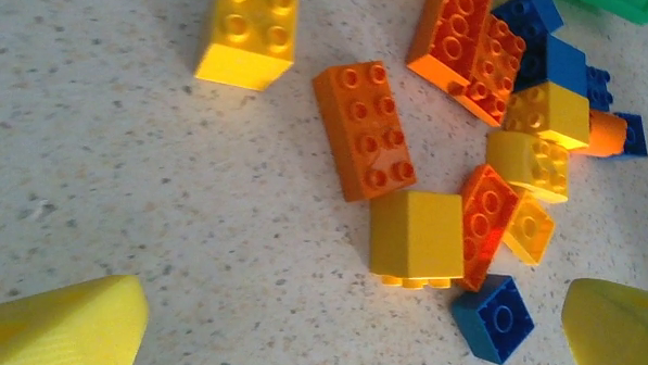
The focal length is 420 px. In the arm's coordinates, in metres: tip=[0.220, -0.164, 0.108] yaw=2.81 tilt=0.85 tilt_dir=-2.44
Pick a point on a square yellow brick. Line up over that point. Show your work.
Square yellow brick: at (546, 111)
Spot straight below the gripper: (235, 272)
Offset right in the image ~ 0.170 m
Offset up in the image ~ 0.088 m
Image right, in the arm's axes = (cos(yaw), sin(yaw)) = (cos(2.81), sin(2.81)) = (-0.946, 0.326)
Image up, in the arm's axes = (-sin(yaw), cos(yaw)) = (-0.326, -0.946)
Move = offset right * image right + offset up * image up = 0.170 * (-0.946, 0.326) + 0.088 * (-0.326, -0.946) = (-0.190, -0.028) m
Goal = tip + move = (0.220, -0.164) + (-0.190, -0.028) = (0.030, -0.192) m
Distance to move = sqrt((-0.190)**2 + (-0.028)**2) = 0.192 m
Lined up before moving (within 0.02 m)? 0.192 >= 0.02, so no
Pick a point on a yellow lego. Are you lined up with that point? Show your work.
Yellow lego: at (250, 27)
Spot straight below the gripper: (235, 272)
Offset right in the image ~ -0.012 m, ignoring height (the point only appears right of the landing spot because of the viewpoint)
Offset up in the image ~ 0.089 m
Image right, in the arm's axes = (cos(yaw), sin(yaw)) = (cos(2.81), sin(2.81)) = (-0.946, 0.326)
Image up, in the arm's axes = (-sin(yaw), cos(yaw)) = (-0.326, -0.946)
Move = offset right * image right + offset up * image up = -0.012 * (-0.946, 0.326) + 0.089 * (-0.326, -0.946) = (-0.018, -0.088) m
Goal = tip + move = (0.220, -0.164) + (-0.018, -0.088) = (0.202, -0.252) m
Distance to move = sqrt((-0.018)**2 + (-0.088)**2) = 0.090 m
Lined up (within 0.02 m)? 0.090 >= 0.02, so no
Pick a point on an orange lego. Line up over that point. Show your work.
Orange lego: at (353, 92)
Spot straight below the gripper: (235, 272)
Offset right in the image ~ 0.045 m
Offset up in the image ~ 0.081 m
Image right, in the arm's axes = (cos(yaw), sin(yaw)) = (cos(2.81), sin(2.81)) = (-0.946, 0.326)
Image up, in the arm's axes = (-sin(yaw), cos(yaw)) = (-0.326, -0.946)
Move = offset right * image right + offset up * image up = 0.045 * (-0.946, 0.326) + 0.081 * (-0.326, -0.946) = (-0.069, -0.062) m
Goal = tip + move = (0.220, -0.164) + (-0.069, -0.062) = (0.151, -0.226) m
Distance to move = sqrt((-0.069)**2 + (-0.062)**2) = 0.093 m
Lined up before moving (within 0.02 m)? 0.093 >= 0.02, so no
